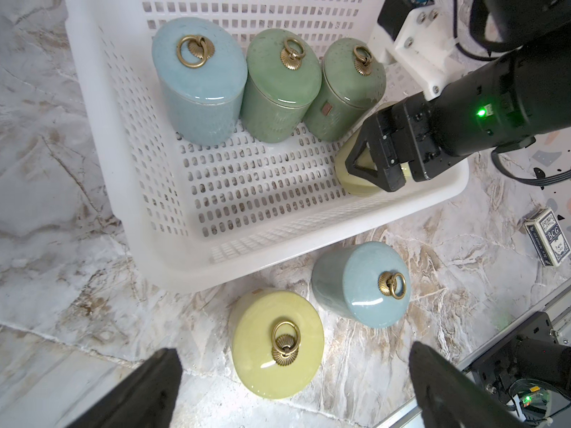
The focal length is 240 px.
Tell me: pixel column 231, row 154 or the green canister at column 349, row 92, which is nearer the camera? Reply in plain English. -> The nearer one is the green canister at column 349, row 92.
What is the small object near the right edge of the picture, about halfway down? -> It looks like a small box with a dark patterned face, like a pack of playing cards.
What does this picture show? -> Black robot grippers are working around a white plastic basket and several pastel canisters with brass ring handles on a marble-patterned surface.
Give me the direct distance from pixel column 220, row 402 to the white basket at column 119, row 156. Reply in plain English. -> My estimate is 23.9cm.
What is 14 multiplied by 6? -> 14 multiplied by 6 is 84.
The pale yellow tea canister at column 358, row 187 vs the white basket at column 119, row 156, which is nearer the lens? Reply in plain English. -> The white basket.
